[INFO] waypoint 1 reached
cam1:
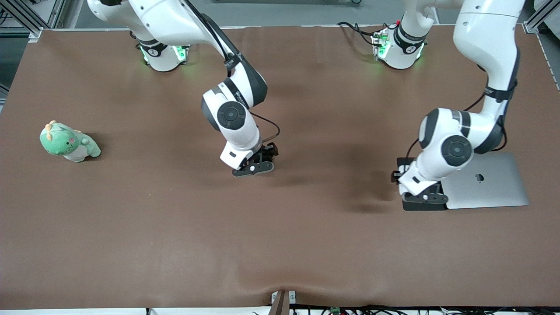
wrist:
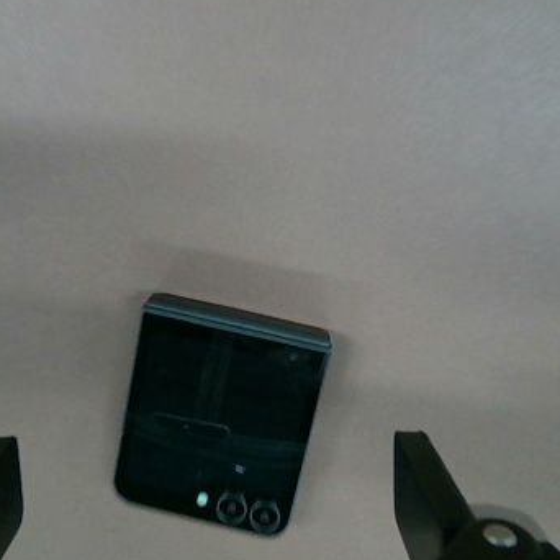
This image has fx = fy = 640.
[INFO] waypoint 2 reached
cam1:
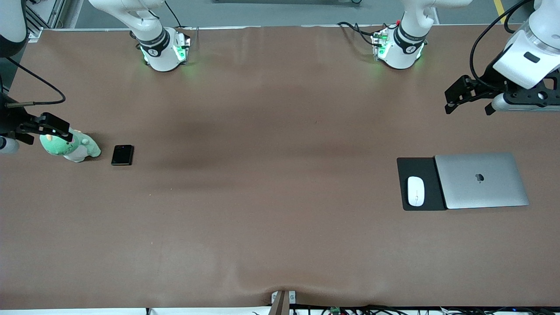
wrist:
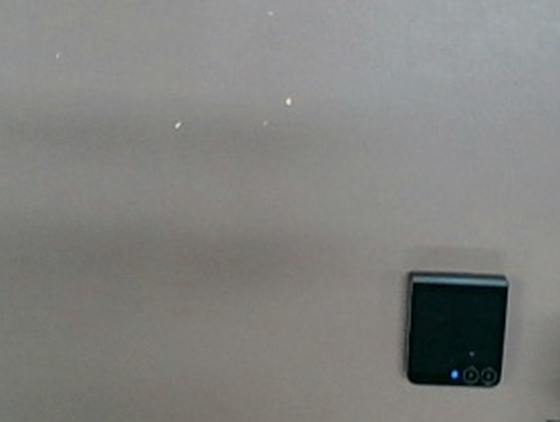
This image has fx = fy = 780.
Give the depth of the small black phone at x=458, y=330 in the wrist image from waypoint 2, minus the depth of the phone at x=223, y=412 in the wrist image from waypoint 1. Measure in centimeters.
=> 33.3 centimetres
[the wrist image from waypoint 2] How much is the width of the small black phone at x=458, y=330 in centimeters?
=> 7.2 centimetres
